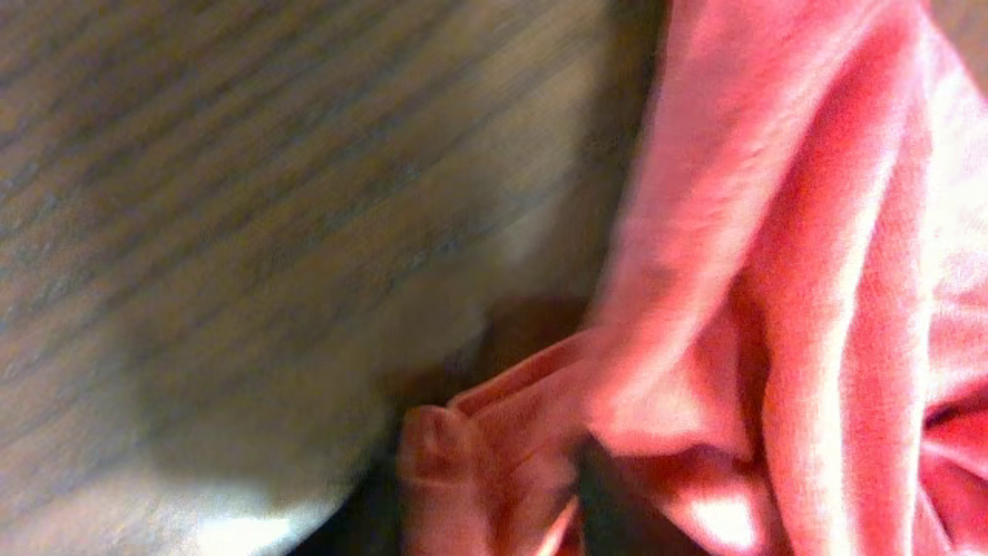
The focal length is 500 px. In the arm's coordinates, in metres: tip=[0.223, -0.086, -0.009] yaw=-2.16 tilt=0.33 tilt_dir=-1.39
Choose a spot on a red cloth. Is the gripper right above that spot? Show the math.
Red cloth: at (769, 376)
Where the gripper would land: (488, 459)
Gap right in the picture ≈ 0.052 m
Gap up in the picture ≈ 0.017 m
Picture right, in the arm's axes = (cos(yaw), sin(yaw)) = (cos(-2.16), sin(-2.16)) = (-0.556, -0.831)
Picture up, in the arm's axes = (-sin(yaw), cos(yaw)) = (0.831, -0.556)
Move = gap right · picture right + gap up · picture up = 0.052 · (-0.556, -0.831) + 0.017 · (0.831, -0.556) = (-0.015, -0.053) m
Goal = tip + move = (0.223, -0.086) + (-0.015, -0.053) = (0.208, -0.139) m
Distance to move = √((-0.015)² + (-0.053)²) = 0.055 m
Lined up (within 0.02 m)? 0.055 ≥ 0.02, so no
